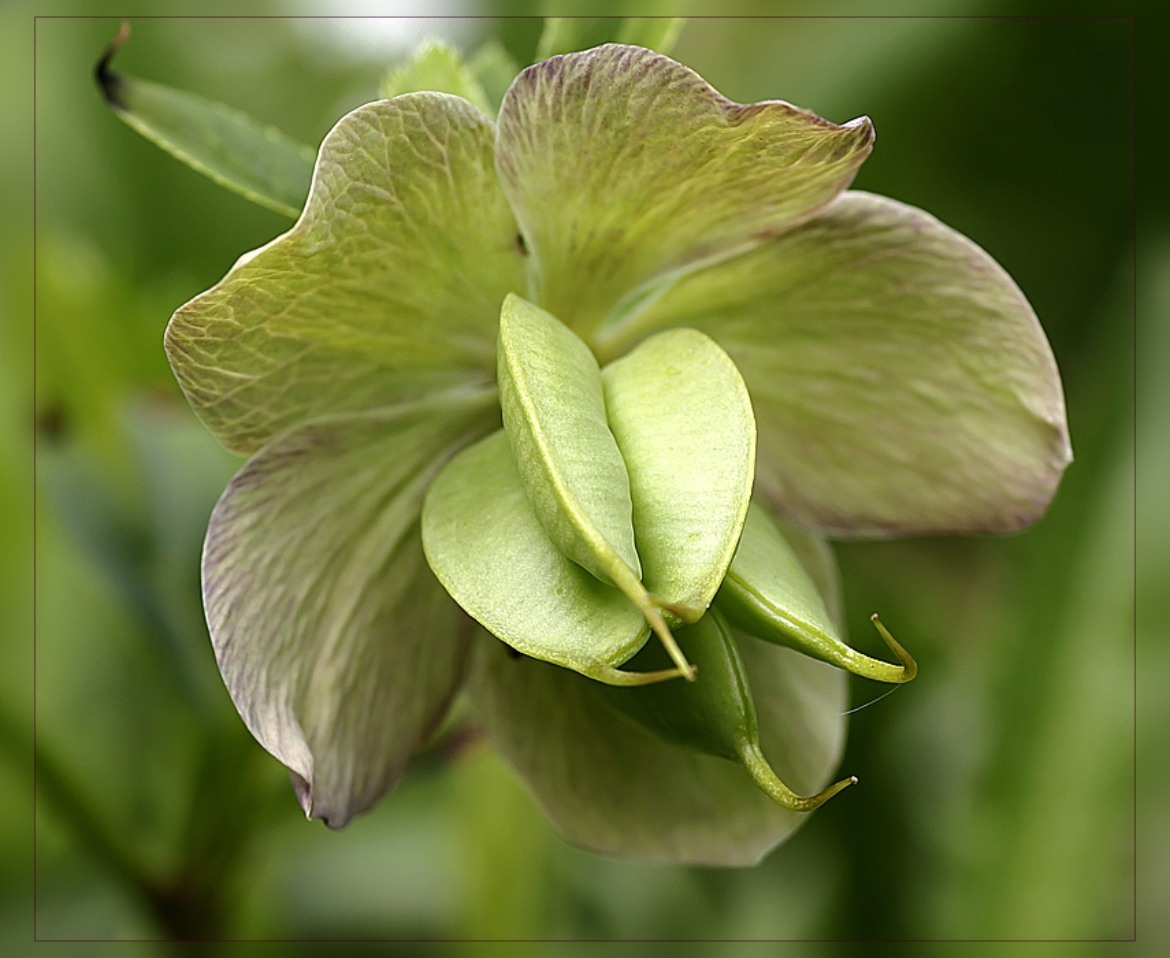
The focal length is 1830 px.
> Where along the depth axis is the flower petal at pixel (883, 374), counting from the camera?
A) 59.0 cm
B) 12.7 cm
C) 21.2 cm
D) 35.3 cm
B
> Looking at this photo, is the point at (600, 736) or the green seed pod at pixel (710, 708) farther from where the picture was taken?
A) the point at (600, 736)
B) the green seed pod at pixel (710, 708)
A
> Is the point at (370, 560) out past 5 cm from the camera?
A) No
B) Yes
B
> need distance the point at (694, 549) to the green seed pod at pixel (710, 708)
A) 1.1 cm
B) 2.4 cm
A
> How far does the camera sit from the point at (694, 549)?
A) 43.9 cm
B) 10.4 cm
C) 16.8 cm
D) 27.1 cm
B
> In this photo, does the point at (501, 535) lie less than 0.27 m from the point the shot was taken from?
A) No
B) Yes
B
